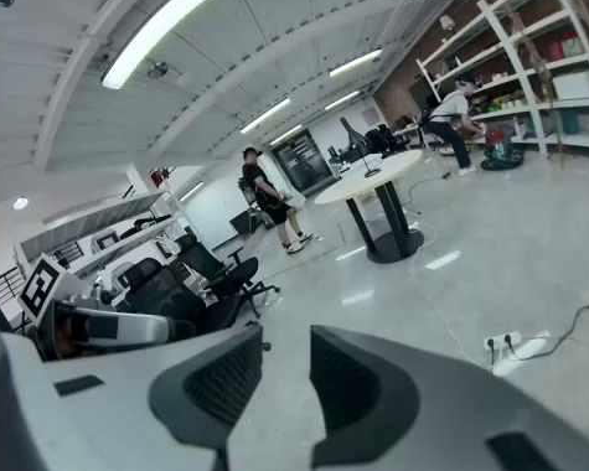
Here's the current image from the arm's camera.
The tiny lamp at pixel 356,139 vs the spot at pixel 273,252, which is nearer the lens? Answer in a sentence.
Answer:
The tiny lamp at pixel 356,139 is closer to the camera.
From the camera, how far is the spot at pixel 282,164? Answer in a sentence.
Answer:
I'd say 570cm.
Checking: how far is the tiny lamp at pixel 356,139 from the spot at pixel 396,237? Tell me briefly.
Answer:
Approximately 84cm.
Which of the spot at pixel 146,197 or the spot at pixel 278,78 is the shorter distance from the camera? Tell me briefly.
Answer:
Looks like the spot at pixel 146,197.
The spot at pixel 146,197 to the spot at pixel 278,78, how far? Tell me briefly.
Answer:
Just about 317cm.
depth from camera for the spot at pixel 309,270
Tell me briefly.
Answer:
Close to 222cm.
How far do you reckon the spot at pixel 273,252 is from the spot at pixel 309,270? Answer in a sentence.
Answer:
I'd say 157cm.
